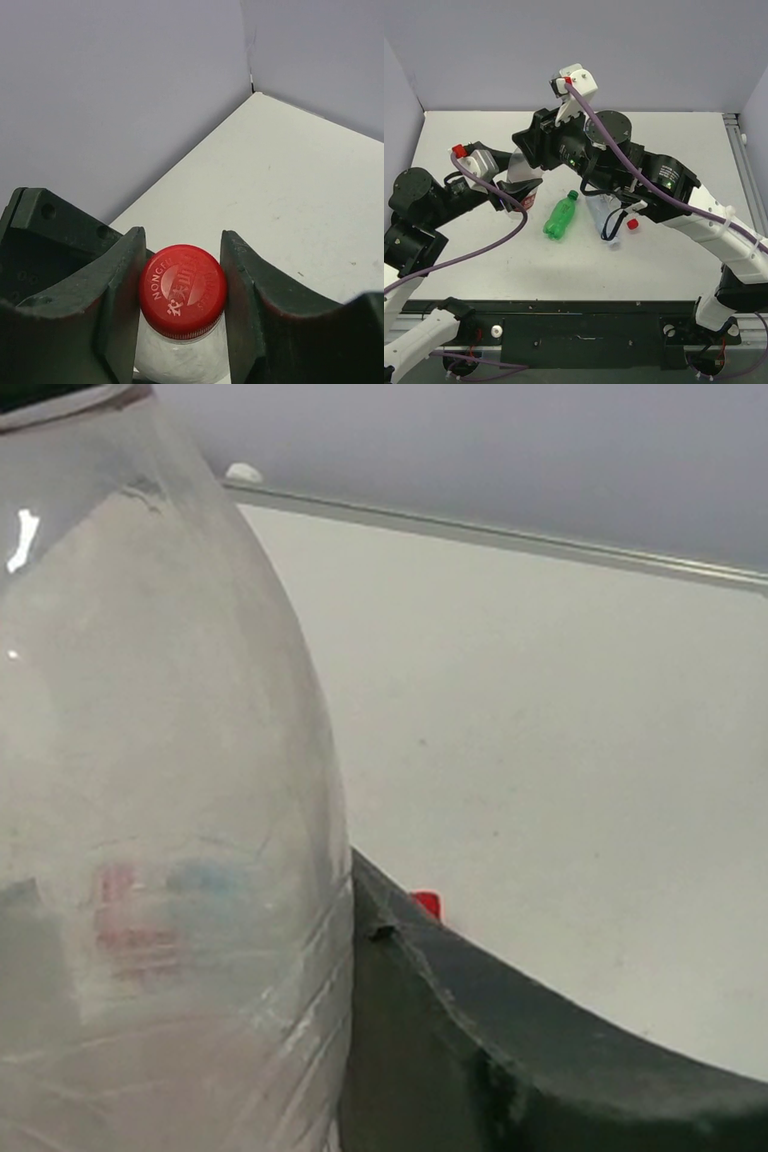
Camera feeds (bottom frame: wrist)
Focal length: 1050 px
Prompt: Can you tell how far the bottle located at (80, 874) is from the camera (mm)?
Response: 89 millimeters

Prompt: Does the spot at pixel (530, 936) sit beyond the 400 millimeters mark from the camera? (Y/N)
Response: Y

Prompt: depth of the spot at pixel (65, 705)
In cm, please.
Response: 8.5 centimeters

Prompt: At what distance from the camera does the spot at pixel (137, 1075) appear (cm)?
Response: 9.6 centimeters

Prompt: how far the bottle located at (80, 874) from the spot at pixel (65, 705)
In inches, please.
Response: 0.6 inches

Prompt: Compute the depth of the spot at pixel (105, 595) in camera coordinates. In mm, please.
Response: 84 millimeters

